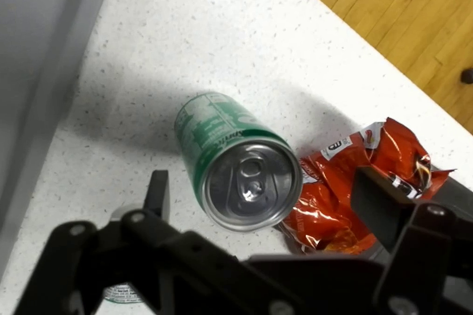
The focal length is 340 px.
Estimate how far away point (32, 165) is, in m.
0.234
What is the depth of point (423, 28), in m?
1.220
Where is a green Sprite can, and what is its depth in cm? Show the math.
Location: (242, 164)
Edges: (189, 176), (286, 143)
Size in the image = sqrt((286 - 189)^2 + (176 - 143)^2) = 102 px
Physical size ≈ 5.2 cm
Distance = focal length * physical size / size in the image = 340 * 5.2 / 102 = 17.3 cm
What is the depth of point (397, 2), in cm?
116.4
